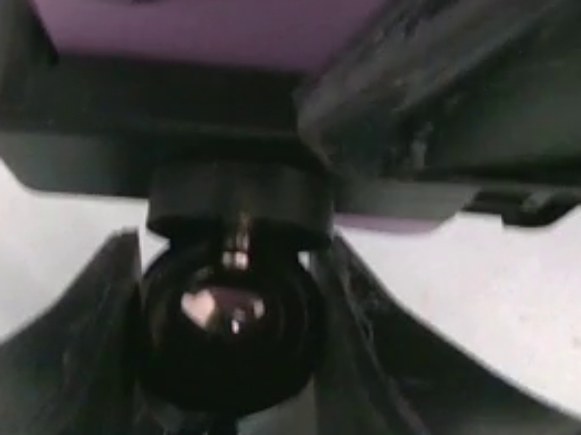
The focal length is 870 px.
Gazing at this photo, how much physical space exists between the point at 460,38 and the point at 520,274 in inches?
10.33

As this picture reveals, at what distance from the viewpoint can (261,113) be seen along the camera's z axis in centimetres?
11.2

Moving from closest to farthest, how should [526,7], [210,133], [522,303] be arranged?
[526,7] → [210,133] → [522,303]

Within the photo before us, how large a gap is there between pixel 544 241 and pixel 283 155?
22.5cm

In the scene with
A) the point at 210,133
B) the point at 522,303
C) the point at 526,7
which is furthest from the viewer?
the point at 522,303

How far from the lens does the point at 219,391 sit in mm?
120

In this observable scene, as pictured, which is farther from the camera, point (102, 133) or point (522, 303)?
point (522, 303)

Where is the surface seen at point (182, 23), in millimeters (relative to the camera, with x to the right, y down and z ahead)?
(-13, -24, 103)

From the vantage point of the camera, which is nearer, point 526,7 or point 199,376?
point 526,7

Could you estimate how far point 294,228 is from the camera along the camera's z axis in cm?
12.1

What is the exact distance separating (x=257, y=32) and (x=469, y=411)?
52 millimetres

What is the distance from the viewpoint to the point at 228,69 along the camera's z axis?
4.44 inches

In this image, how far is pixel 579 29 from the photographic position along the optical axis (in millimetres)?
62

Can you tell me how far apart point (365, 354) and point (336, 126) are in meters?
0.03

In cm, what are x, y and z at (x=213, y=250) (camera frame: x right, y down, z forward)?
(-1.1, 0.4, 12.0)

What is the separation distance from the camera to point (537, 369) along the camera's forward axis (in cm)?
30.6

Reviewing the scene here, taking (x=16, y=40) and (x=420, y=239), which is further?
(x=420, y=239)

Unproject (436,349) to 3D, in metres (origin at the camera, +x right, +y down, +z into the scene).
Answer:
(0.015, 0.014, 0.093)

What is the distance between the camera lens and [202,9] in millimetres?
99

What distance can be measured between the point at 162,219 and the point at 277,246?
0.055 feet

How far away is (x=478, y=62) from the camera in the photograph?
0.07 meters

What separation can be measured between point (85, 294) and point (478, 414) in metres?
0.05

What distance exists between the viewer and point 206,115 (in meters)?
0.11
